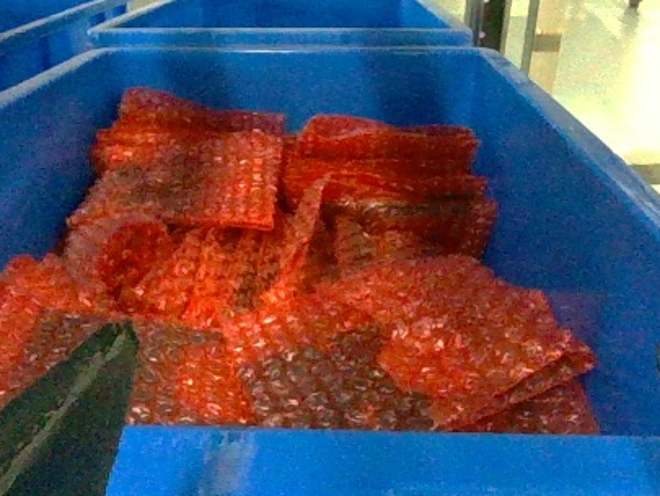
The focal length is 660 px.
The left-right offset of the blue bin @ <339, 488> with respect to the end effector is 0.8 centimeters to the left.
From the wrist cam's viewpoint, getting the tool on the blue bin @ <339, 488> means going down.
